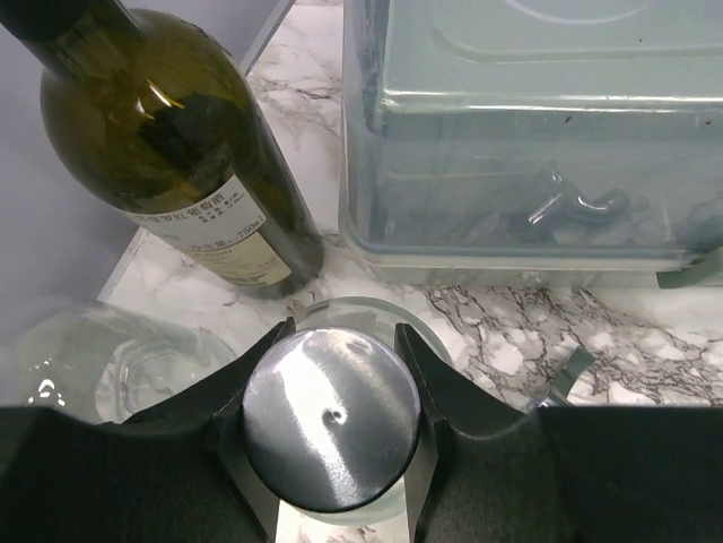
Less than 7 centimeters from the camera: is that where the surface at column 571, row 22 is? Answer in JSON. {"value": false}
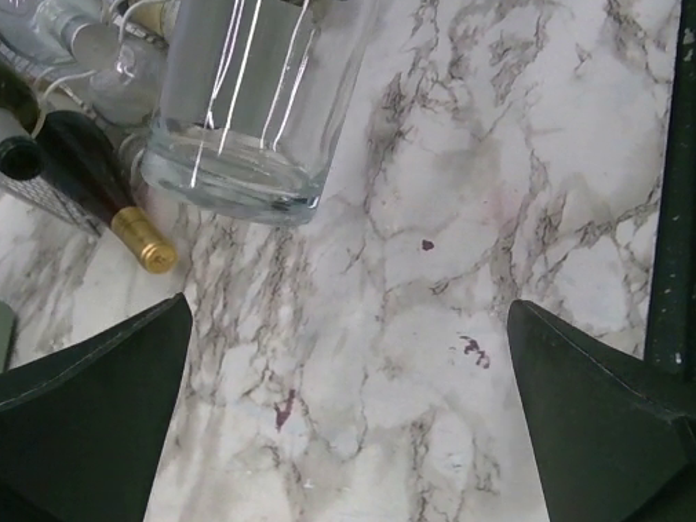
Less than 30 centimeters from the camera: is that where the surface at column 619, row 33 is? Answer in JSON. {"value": false}
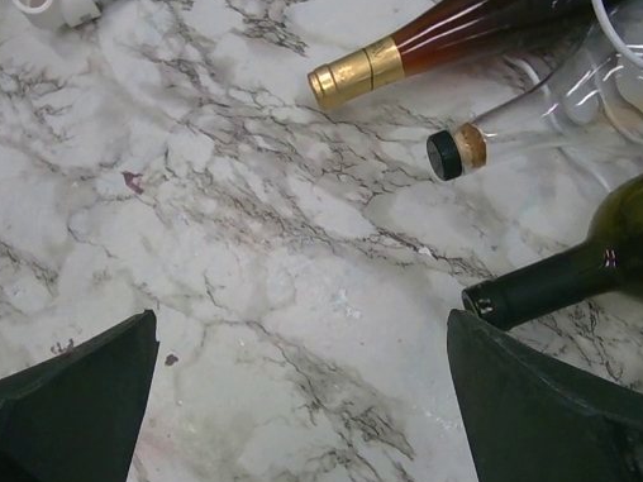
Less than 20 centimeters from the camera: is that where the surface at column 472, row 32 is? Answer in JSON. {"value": false}
